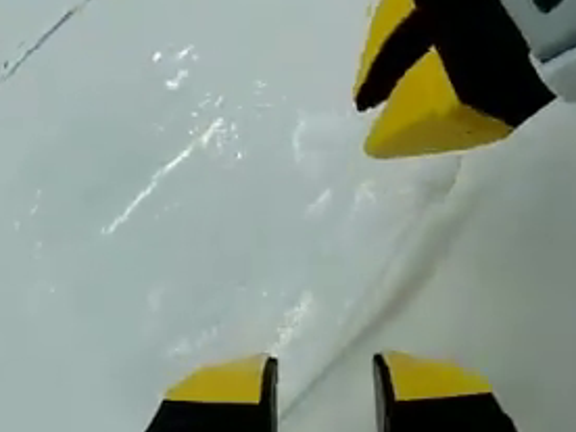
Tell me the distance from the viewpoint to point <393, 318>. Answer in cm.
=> Approximately 16.2 cm.
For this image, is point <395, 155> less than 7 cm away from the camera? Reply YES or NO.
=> NO.
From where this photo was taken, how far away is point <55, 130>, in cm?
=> Approximately 29.7 cm.
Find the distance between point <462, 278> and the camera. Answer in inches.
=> Approximately 6.3 in.
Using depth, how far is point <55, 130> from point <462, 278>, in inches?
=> Approximately 11.5 in.
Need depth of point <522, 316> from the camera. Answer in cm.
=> Approximately 14.6 cm.
